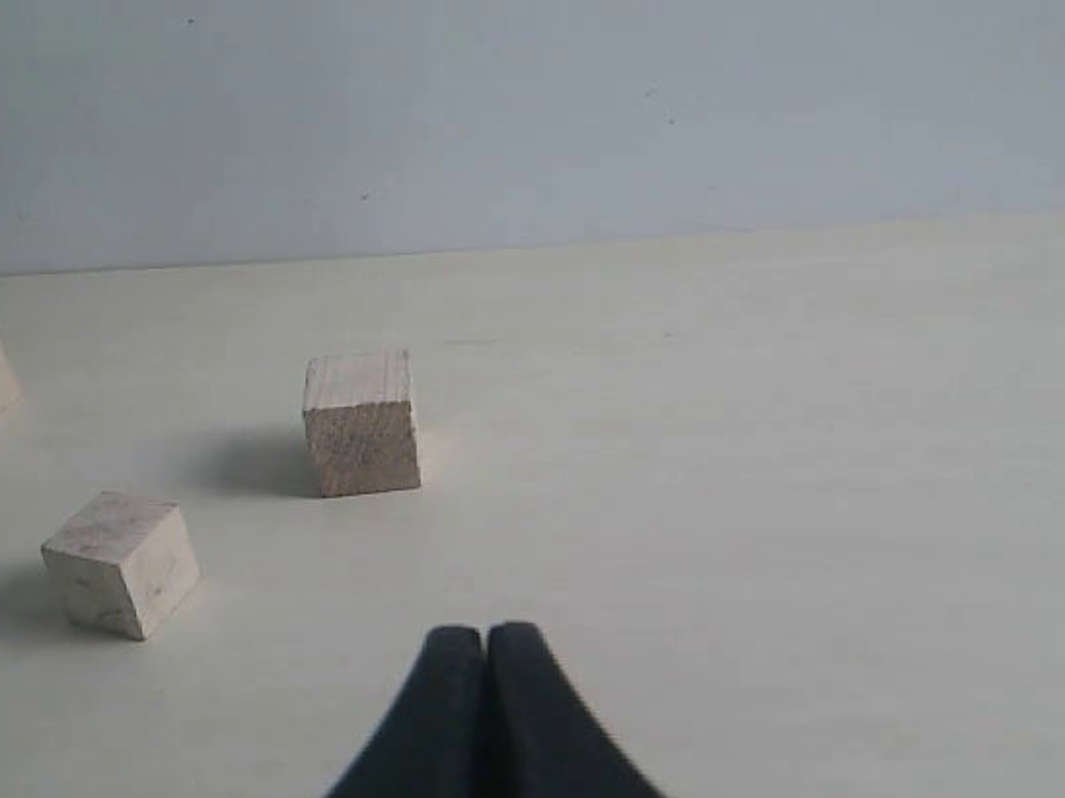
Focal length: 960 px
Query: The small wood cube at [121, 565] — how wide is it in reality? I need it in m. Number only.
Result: 0.062
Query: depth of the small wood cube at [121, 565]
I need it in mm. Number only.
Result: 363
